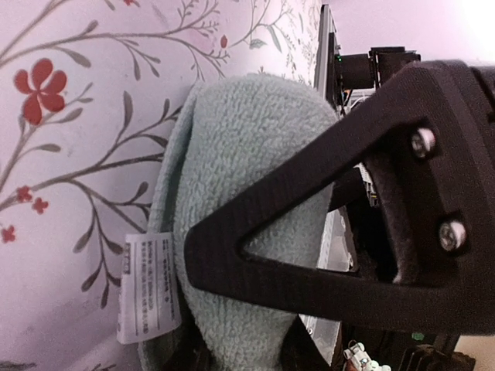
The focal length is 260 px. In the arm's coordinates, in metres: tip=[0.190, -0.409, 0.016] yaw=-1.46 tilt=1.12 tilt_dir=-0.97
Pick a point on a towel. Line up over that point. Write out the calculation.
Towel: pixel (241, 125)
Where the gripper would land: (203, 303)
Gap right in the picture: about -0.021 m, ignoring height (the point only appears right of the landing spot because of the viewpoint)
Gap up in the picture: about 0.068 m
Picture right, in the arm's axes = (cos(yaw), sin(yaw)) = (cos(-1.46), sin(-1.46)) = (0.111, -0.994)
Picture up, in the arm's axes = (-sin(yaw), cos(yaw)) = (0.994, 0.111)
Move = gap right * picture right + gap up * picture up = -0.021 * (0.111, -0.994) + 0.068 * (0.994, 0.111) = (0.065, 0.028) m
New position = tip + move = (0.190, -0.409) + (0.065, 0.028) = (0.255, -0.381) m
Distance to move = sqrt(0.065^2 + 0.028^2) = 0.071 m
Lined up to begin with (within 0.02 m)? 0.071 >= 0.02, so no
